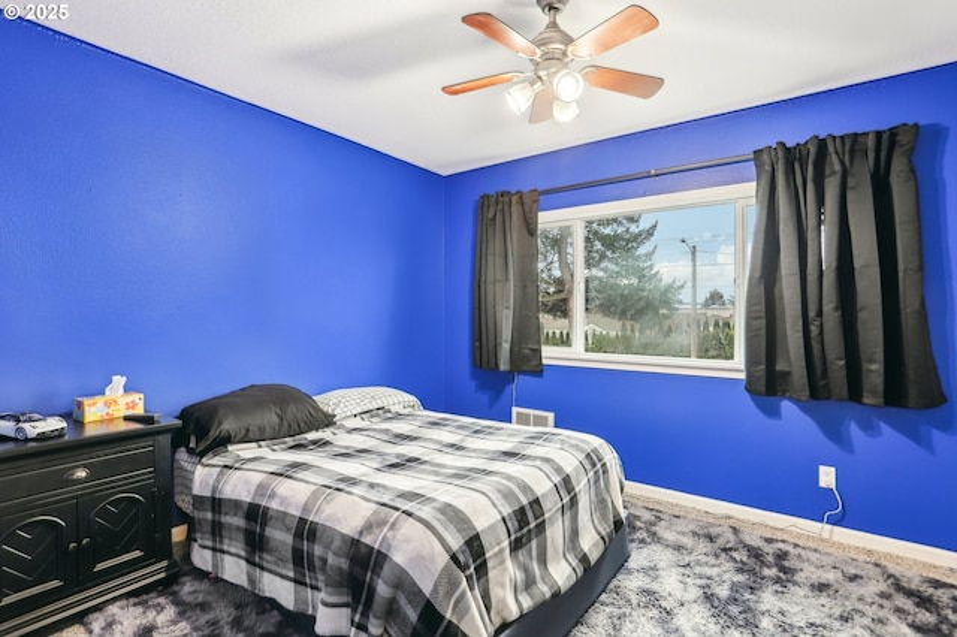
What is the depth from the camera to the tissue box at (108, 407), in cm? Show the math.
Opposite edges: (72, 411), (144, 403)
Actual size across the line of sight ≈ 33.2 cm
Size in the image = √((144 − 72)² + (411 − 403)²) = 72 px
Focal length ≈ 490 px
Distance from the camera = focal length × actual size / size in the image = 490 × 33.2 / 72 = 225.9 cm
